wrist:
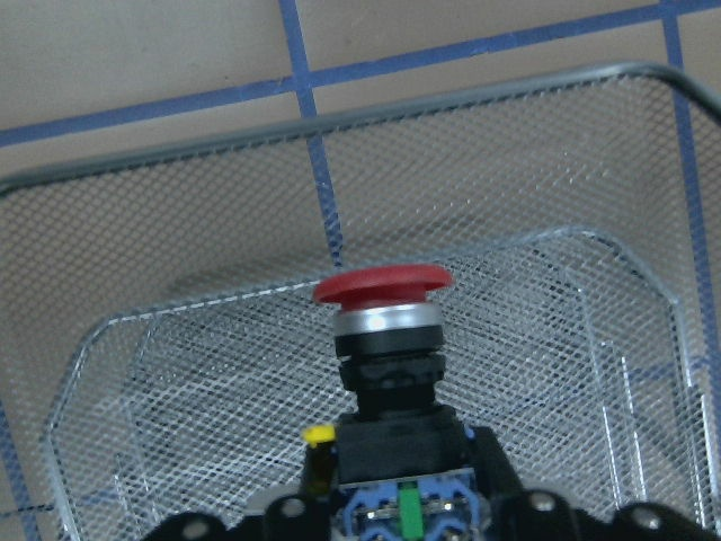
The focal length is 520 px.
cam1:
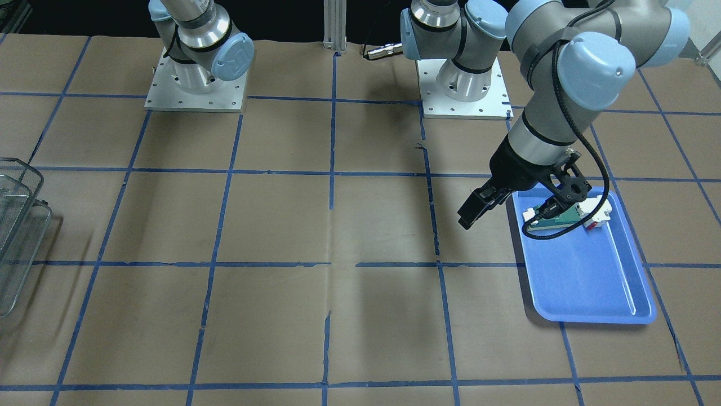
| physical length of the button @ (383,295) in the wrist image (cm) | 4.4 |
